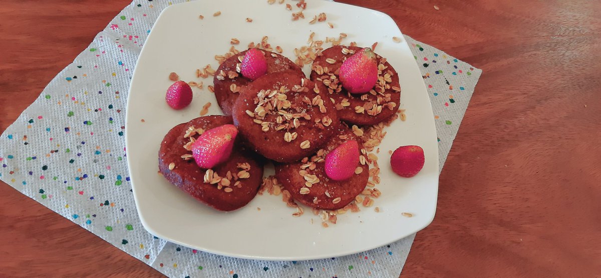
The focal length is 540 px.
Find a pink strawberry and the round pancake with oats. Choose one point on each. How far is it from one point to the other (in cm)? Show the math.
Pink strawberry: at (214, 145), depth ~ 40.7 cm
Round pancake with oats: at (285, 116), depth ~ 43.7 cm
Difference across the image ~ 5.8 cm
Depth difference = 43.7 - 40.7 = 3.0 cm
Straight-line distance = sqrt(difference across the image**2 + depth difference**2) = sqrt(5.8**2 + 3.0**2) = 6.5 cm
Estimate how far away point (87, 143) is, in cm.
47.7
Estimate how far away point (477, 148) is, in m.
0.527
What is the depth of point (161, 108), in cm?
45.6
